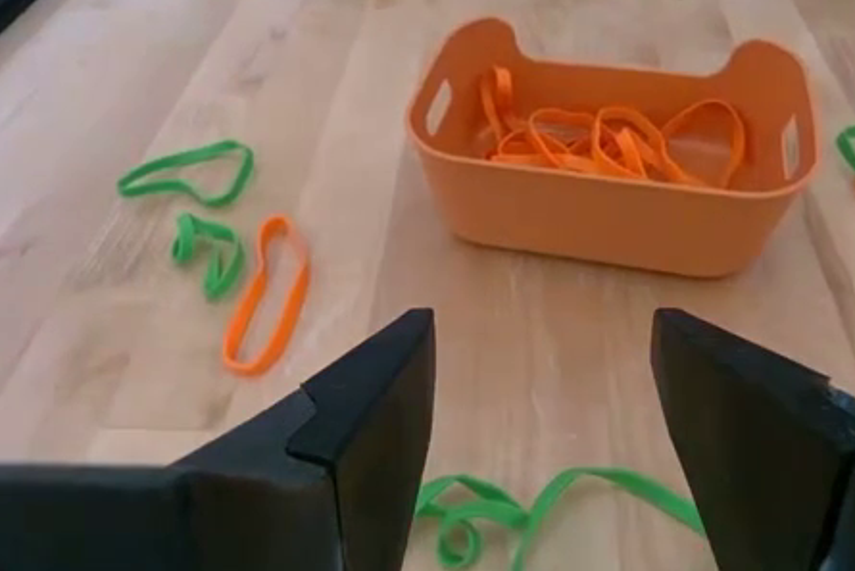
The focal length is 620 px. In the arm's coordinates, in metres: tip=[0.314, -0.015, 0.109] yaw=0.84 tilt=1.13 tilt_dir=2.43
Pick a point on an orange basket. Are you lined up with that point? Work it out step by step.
Orange basket: at (679, 229)
Where the gripper would land, going straight down: (538, 562)
Error right in the picture ≈ 0.057 m
Error up in the picture ≈ 0.101 m
Picture right, in the arm's axes = (cos(yaw), sin(yaw)) = (cos(0.84), sin(0.84)) = (0.667, 0.745)
Picture up, in the arm's axes = (-sin(yaw), cos(yaw)) = (-0.745, 0.667)
Move = error right × picture right + error up × picture up = 0.057 × (0.667, 0.745) + 0.101 × (-0.745, 0.667) = (-0.037, 0.110) m
New position = tip + move = (0.314, -0.015) + (-0.037, 0.110) = (0.277, 0.095) m
Length of the move = √((-0.037)² + 0.110²) = 0.116 m
Lined up (within 0.02 m)? 0.116 ≥ 0.02, so no
